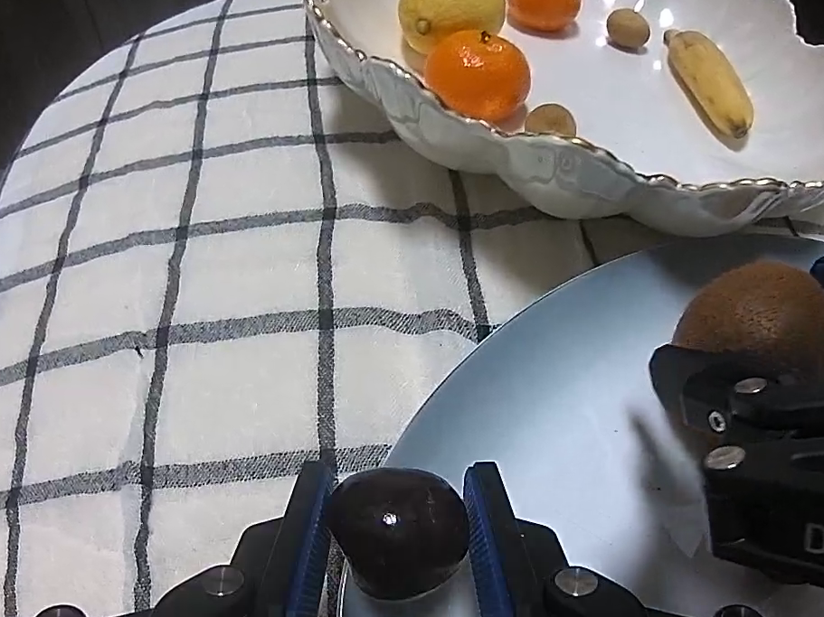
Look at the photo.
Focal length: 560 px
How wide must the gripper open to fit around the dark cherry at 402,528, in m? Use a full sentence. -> From the image, the width of the dark cherry at 402,528 is estimated at 0.025 metres.
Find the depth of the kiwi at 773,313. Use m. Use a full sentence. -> Along the camera's viewing axis, the kiwi at 773,313 is 0.131 metres out.
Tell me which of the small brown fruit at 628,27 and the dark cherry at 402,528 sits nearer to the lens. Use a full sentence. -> Of the small brown fruit at 628,27 and the dark cherry at 402,528, the shallower in depth is the dark cherry.
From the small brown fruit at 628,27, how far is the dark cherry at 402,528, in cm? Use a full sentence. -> A string stretched from the small brown fruit at 628,27 to the dark cherry at 402,528 would measure 31.4 centimetres.
